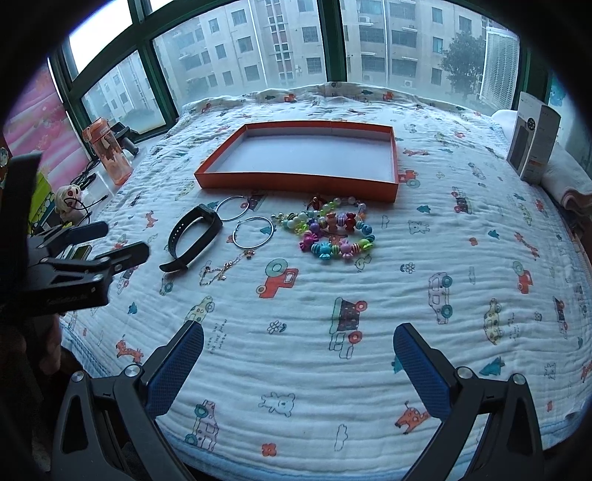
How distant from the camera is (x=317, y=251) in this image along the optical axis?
22.8cm

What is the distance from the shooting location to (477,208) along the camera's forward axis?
23.8 cm

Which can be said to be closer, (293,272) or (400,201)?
(293,272)

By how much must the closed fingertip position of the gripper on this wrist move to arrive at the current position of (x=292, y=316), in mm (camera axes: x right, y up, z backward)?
(-5, -16, -65)

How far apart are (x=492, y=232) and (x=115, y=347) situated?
0.482 metres

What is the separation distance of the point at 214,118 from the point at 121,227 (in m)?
0.422

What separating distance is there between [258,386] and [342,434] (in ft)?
0.250

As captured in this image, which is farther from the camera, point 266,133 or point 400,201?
point 266,133

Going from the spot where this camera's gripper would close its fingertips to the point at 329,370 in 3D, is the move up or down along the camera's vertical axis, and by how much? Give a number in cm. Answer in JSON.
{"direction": "down", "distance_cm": 5.3}

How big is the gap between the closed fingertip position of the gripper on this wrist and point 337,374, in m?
0.069

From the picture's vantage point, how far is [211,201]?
0.315m

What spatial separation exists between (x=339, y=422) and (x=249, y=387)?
75mm

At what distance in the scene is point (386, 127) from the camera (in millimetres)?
339

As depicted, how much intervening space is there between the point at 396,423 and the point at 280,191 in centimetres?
29.4

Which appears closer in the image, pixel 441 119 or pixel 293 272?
pixel 293 272

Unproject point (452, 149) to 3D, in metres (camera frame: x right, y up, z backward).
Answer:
(0.303, 0.208, -0.331)

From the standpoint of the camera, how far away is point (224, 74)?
0.526 metres

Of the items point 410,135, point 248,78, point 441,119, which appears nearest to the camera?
point 410,135

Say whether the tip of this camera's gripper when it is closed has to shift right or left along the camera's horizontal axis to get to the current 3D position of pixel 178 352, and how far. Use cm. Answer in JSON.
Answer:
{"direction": "left", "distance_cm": 5.0}

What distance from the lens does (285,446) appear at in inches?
4.85

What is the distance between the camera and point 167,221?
30.6 centimetres

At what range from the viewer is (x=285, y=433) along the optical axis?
0.130 m

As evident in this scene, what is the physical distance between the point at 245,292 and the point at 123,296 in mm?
178

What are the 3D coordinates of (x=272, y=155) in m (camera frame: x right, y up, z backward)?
(-0.042, 0.172, -0.364)

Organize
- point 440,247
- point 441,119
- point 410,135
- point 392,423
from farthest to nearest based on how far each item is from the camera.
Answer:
1. point 441,119
2. point 410,135
3. point 440,247
4. point 392,423

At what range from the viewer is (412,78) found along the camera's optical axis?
43.3 cm

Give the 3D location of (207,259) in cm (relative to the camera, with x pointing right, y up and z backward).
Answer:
(-10.3, -0.4, -24.7)
